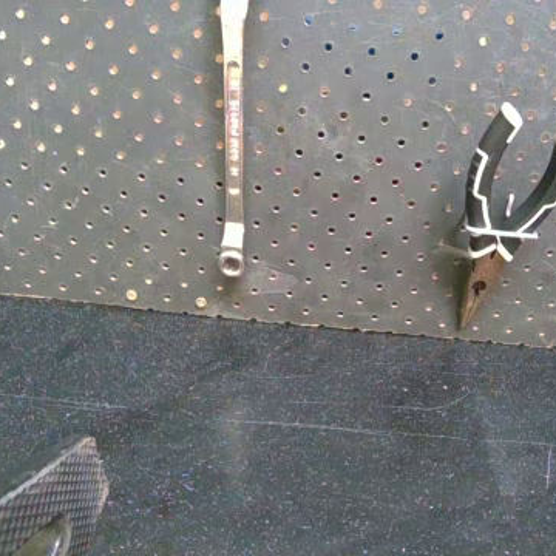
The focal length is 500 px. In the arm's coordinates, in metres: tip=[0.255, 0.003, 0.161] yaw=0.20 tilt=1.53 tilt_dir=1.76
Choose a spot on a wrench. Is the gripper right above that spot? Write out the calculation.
Wrench: pixel (230, 139)
Going straight down, the gripper lands: below the picture
Offset right in the picture: about -0.077 m
Offset up in the picture: about 0.238 m
Picture right, in the arm's axes = (cos(yaw), sin(yaw)) = (cos(0.20), sin(0.20)) = (0.980, 0.199)
Picture up, in the arm's axes = (-sin(yaw), cos(yaw)) = (-0.199, 0.980)
Move = offset right * picture right + offset up * picture up = -0.077 * (0.980, 0.199) + 0.238 * (-0.199, 0.980) = (-0.123, 0.218) m
New position = tip + move = (0.255, 0.003) + (-0.123, 0.218) = (0.132, 0.221) m
Length of the move = sqrt((-0.123)^2 + 0.218^2) = 0.250 m
Lined up (within 0.02 m)? 0.250 >= 0.02, so no
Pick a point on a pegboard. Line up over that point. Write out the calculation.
Pegboard: pixel (34, 155)
Going straight down, the gripper lands: below the picture
Offset right in the picture: about -0.207 m
Offset up in the picture: about 0.243 m
Picture right, in the arm's axes = (cos(yaw), sin(yaw)) = (cos(0.20), sin(0.20)) = (0.980, 0.199)
Picture up, in the arm's axes = (-sin(yaw), cos(yaw)) = (-0.199, 0.980)
Move = offset right * picture right + offset up * picture up = -0.207 * (0.980, 0.199) + 0.243 * (-0.199, 0.980) = (-0.251, 0.197) m
New position = tip + move = (0.255, 0.003) + (-0.251, 0.197) = (0.004, 0.200) m
Length of the move = sqrt((-0.251)^2 + 0.197^2) = 0.319 m
Lined up already (within 0.02 m)? 0.319 >= 0.02, so no
